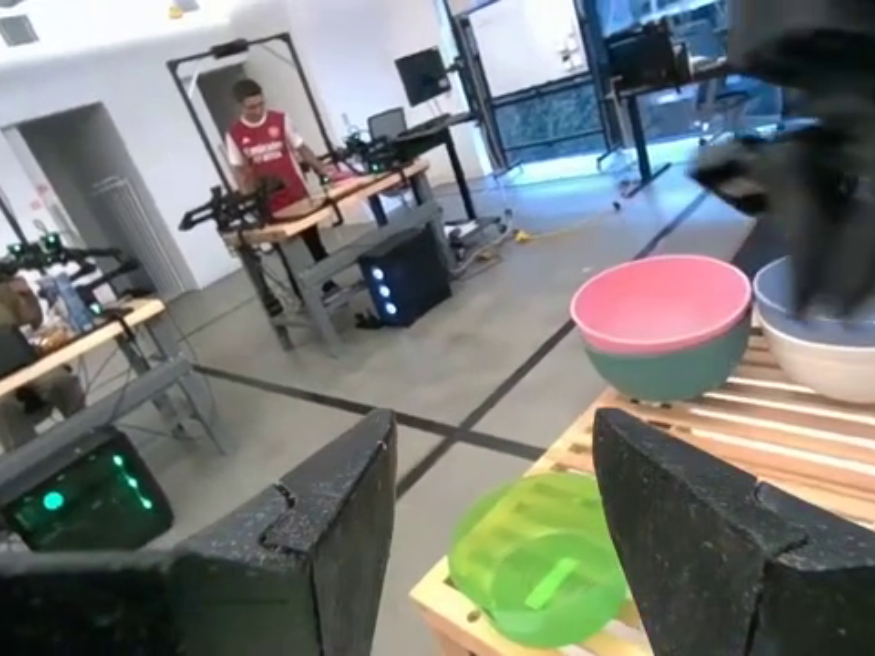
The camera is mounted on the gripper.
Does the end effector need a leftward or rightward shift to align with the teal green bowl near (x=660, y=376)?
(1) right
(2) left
1
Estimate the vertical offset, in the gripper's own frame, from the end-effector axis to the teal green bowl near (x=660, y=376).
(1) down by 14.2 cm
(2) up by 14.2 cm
1
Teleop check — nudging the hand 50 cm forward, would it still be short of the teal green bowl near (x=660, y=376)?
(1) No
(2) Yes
1
